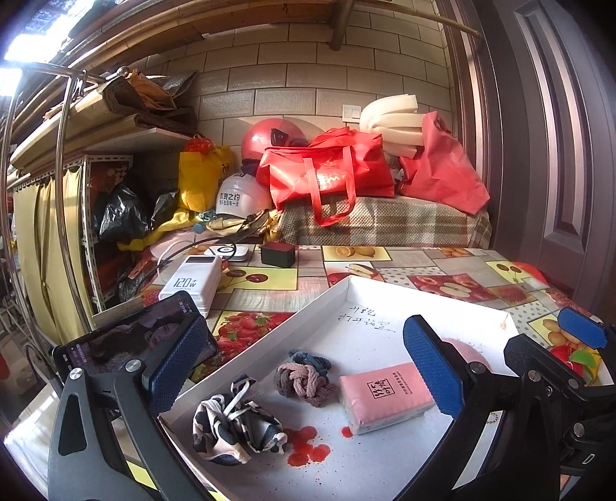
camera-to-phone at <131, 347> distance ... 151 mm
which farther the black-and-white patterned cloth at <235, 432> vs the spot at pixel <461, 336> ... The spot at pixel <461, 336>
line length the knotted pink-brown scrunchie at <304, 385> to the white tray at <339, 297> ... 172 mm
